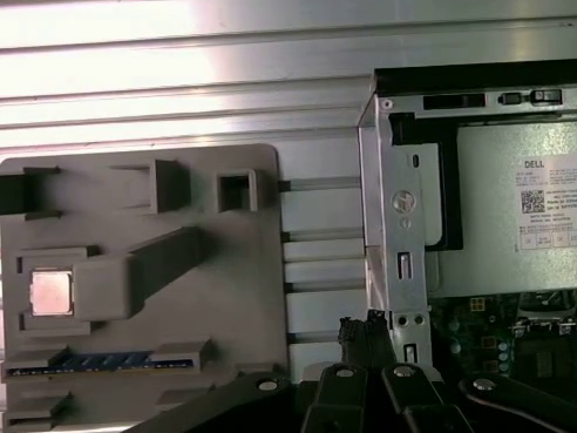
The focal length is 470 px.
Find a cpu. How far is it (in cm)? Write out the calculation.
Position in the image: (52, 292)
Opposite edges: (51, 270), (51, 315)
Size in pixels = 315 - 270 = 45 px
Real size ≈ 3.3 cm
Distance from the camera = focal length × real size / size in pixels = 470 × 3.3 / 45 = 34.5 cm
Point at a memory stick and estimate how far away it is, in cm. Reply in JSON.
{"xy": [104, 359], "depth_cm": 34.6}
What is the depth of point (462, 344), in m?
0.343
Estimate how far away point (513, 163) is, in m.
0.208
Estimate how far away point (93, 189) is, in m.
0.361
